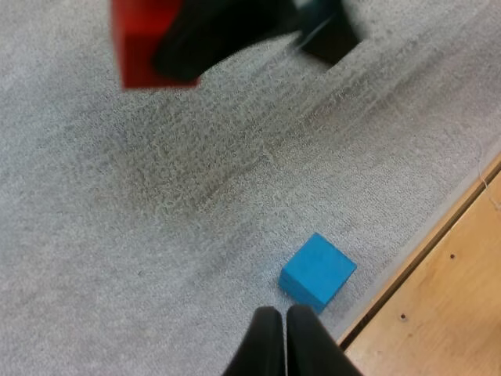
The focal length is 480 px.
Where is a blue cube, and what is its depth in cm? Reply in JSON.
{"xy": [318, 269], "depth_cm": 33.9}
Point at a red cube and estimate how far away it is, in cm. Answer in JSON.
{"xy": [141, 44], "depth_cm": 21.5}
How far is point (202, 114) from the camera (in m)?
0.45
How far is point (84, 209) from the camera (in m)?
0.40
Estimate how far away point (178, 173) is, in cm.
41.7
